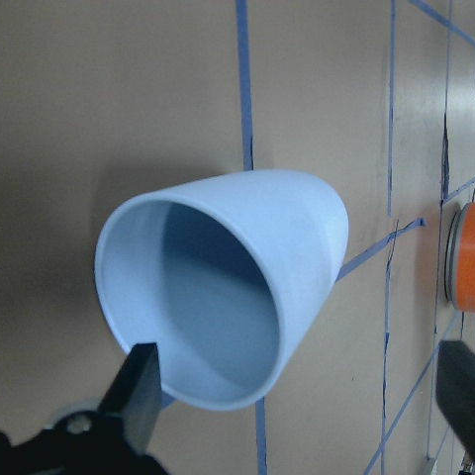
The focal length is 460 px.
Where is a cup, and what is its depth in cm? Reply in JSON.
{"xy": [204, 299], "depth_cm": 21.2}
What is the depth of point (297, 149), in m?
0.298
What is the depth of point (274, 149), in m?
0.275
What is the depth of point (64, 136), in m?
0.160
